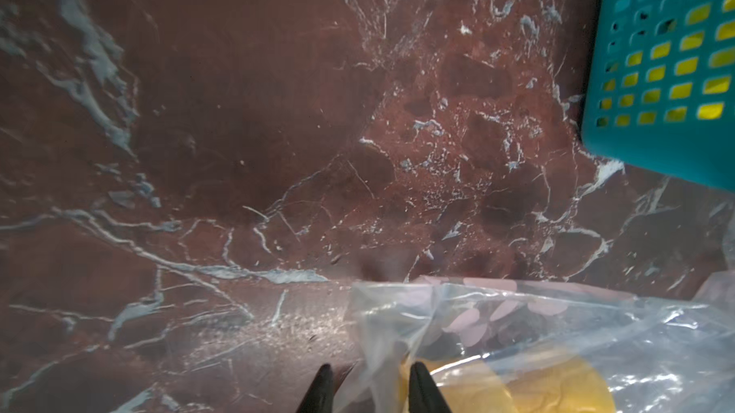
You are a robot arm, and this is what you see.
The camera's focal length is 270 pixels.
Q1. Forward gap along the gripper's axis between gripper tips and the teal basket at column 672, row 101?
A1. 91 mm

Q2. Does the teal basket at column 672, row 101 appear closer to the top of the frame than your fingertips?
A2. yes

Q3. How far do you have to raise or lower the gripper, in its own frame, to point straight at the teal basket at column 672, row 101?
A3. up by 76 mm

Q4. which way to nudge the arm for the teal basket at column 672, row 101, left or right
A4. right

